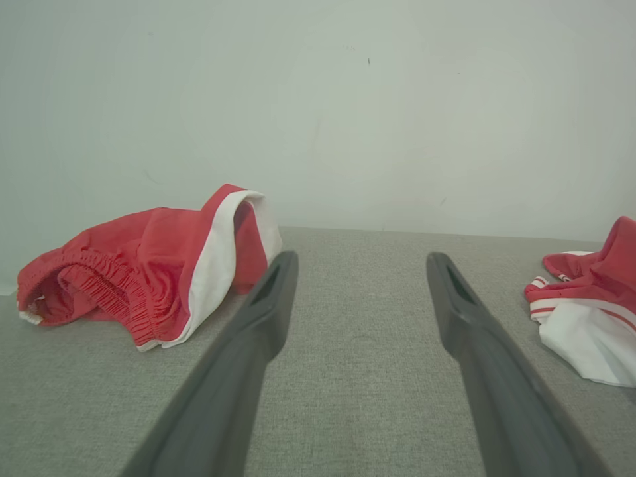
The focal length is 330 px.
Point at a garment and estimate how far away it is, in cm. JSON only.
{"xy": [145, 272], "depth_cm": 26.2}
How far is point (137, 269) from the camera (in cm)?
28.9
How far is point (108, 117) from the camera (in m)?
0.56
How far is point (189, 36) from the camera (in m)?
0.52
